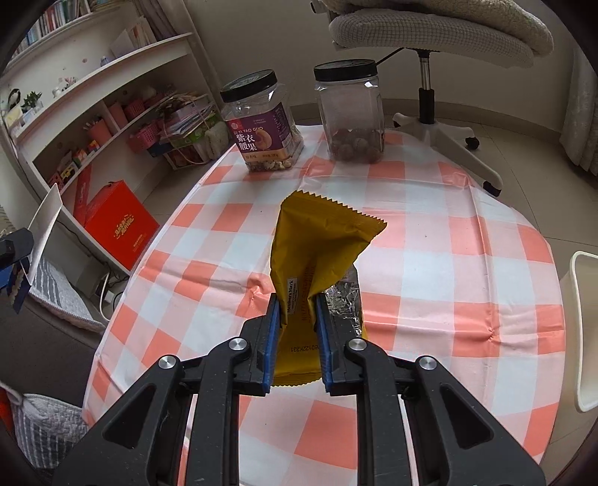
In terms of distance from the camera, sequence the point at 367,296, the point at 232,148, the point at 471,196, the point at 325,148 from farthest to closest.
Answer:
the point at 232,148
the point at 325,148
the point at 471,196
the point at 367,296

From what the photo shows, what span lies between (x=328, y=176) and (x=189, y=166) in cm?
120.6

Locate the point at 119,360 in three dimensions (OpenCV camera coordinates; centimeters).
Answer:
(-27.1, 17.5, 23.3)

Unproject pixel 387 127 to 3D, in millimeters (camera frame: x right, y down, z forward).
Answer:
(416, -551, 927)

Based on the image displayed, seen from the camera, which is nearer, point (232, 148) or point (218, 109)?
point (232, 148)

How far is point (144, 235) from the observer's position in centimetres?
85.4

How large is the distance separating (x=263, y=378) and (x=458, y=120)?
1.345 m

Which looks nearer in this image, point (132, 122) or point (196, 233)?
point (196, 233)

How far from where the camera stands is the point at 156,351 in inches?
9.18

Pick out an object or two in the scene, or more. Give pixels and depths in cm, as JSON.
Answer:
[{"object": "desk", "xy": [430, 262], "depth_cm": 21.7}, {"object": "yellow wrapper", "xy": [318, 243], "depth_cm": 11.6}]

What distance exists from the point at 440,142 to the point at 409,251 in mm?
569

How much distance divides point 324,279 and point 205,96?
1.366 meters

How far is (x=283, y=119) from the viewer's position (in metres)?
0.335

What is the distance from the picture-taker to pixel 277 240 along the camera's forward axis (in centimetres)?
11.1

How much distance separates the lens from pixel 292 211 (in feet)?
0.359

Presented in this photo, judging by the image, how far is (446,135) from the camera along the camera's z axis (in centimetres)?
54.8

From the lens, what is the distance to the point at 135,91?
82.9 cm

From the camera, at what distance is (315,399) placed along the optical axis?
16.8 cm
